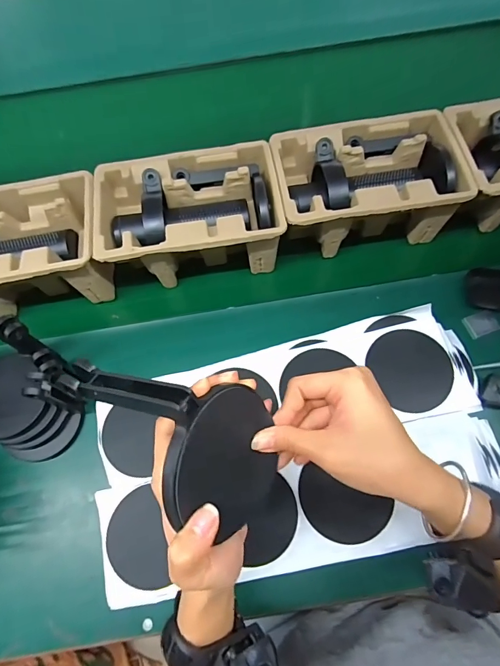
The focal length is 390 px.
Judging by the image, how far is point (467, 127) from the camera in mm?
505

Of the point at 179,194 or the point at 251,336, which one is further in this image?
the point at 251,336

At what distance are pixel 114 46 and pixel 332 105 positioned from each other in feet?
2.047

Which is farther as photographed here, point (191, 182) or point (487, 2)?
point (487, 2)

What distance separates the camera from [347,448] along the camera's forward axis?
0.857 ft

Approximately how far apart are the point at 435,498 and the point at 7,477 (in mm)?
461

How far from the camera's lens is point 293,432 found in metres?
0.273

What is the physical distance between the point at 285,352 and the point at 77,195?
0.340 metres

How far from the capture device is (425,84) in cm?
100.3

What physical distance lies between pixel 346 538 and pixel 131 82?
129.2 cm

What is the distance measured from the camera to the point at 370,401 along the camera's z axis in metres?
0.261

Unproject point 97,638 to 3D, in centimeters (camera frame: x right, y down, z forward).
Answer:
(-15.6, 31.4, 39.8)

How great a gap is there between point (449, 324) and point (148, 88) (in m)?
1.143

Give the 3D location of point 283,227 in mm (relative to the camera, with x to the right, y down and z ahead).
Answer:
(38, -122, 448)

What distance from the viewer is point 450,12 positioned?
0.862 metres

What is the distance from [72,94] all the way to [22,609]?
49.79 inches

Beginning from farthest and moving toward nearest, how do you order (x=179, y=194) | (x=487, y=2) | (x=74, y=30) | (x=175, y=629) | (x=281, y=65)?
1. (x=281, y=65)
2. (x=74, y=30)
3. (x=487, y=2)
4. (x=179, y=194)
5. (x=175, y=629)

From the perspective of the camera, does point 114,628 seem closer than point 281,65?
Yes

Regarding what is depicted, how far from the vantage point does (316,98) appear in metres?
1.165

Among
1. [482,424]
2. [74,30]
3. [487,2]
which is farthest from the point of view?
[74,30]

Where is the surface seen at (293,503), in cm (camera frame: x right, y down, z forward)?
(4.5, 17.6, 40.2)

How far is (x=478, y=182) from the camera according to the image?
0.453 m

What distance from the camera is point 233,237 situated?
44.8 centimetres
